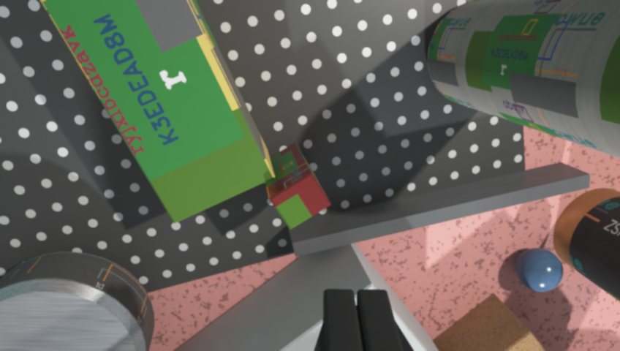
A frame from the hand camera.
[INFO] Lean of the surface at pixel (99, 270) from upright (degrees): 0 deg
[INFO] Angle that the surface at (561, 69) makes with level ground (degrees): 90 deg
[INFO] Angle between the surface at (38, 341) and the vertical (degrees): 90 deg
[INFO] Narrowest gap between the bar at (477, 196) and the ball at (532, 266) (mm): 41 millimeters
